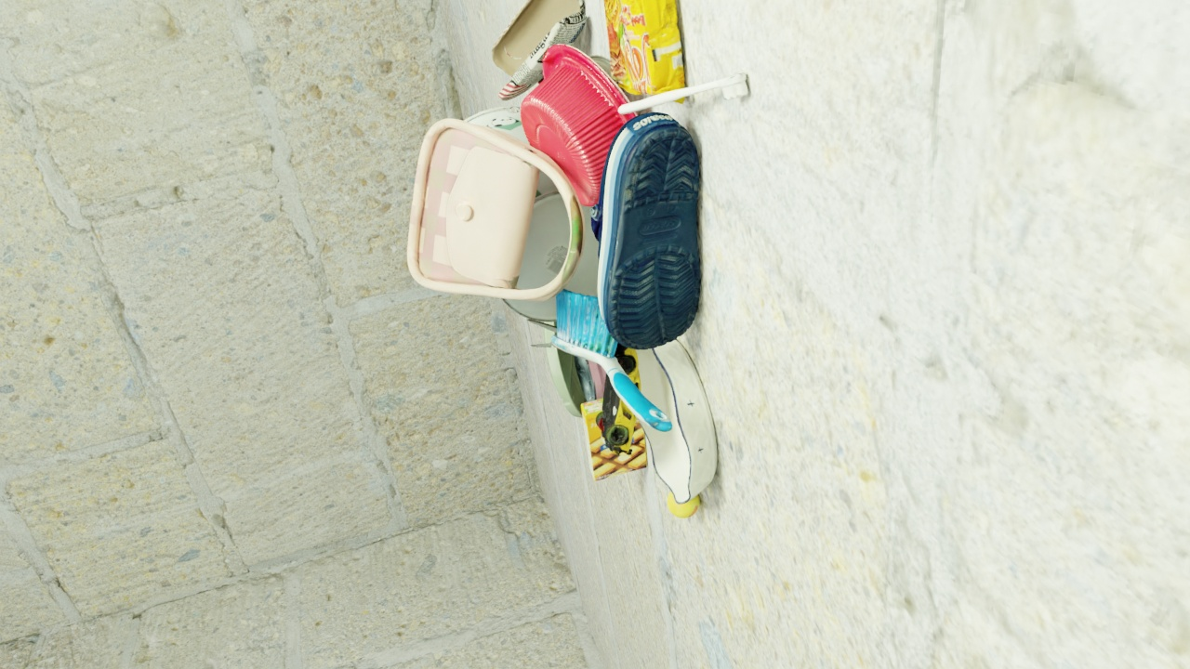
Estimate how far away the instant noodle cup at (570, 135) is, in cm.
91.4
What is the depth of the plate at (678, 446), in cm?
99.1
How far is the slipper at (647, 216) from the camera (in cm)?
81.5
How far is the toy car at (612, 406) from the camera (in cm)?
101.6
